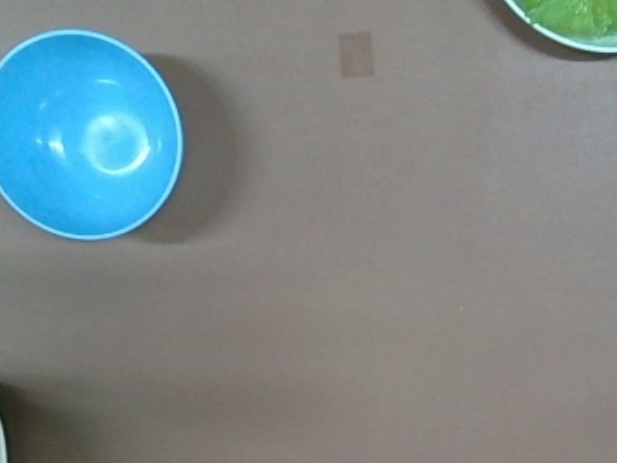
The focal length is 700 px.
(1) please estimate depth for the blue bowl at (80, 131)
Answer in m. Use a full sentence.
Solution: The range from the camera to the blue bowl at (80, 131) is 0.501 m.
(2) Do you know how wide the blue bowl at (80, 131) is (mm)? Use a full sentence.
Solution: The width across the blue bowl at (80, 131) works out to 135 mm.
